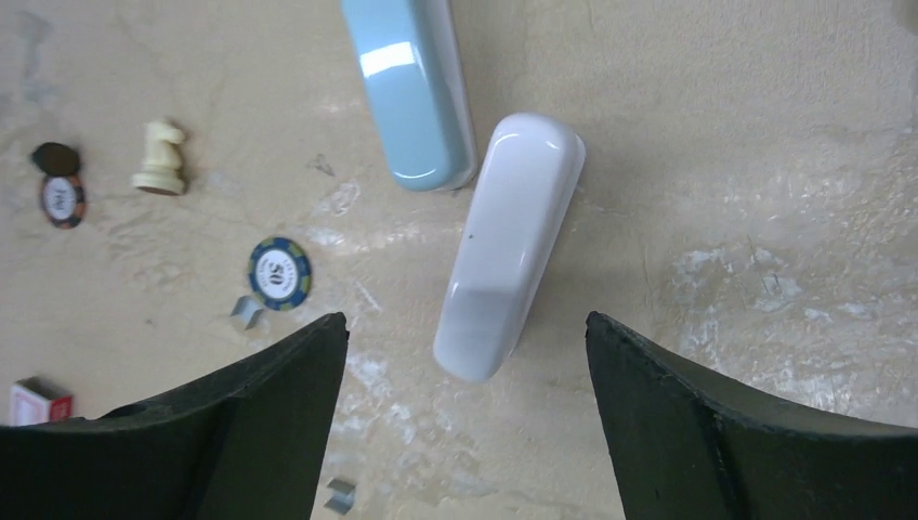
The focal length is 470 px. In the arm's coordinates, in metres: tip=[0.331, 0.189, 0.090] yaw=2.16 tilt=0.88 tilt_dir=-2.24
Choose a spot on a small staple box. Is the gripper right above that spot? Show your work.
Small staple box: pixel (39, 400)
Going straight down, the gripper lands at: (489, 337)
Error right in the picture ≈ -0.319 m
Error up in the picture ≈ -0.061 m
Picture right, in the arm's axes = (cos(yaw), sin(yaw)) = (cos(2.16), sin(2.16)) = (-0.556, 0.831)
Picture up, in the arm's axes = (-sin(yaw), cos(yaw)) = (-0.831, -0.556)
Move = error right · picture right + error up · picture up = -0.319 · (-0.556, 0.831) + (-0.061) · (-0.831, -0.556) = (0.228, -0.231) m
Goal = tip + move = (0.331, 0.189) + (0.228, -0.231) = (0.559, -0.042) m
Length of the move = √(0.228² + (-0.231)²) = 0.325 m
Lined up (within 0.02 m)? 0.325 ≥ 0.02, so no
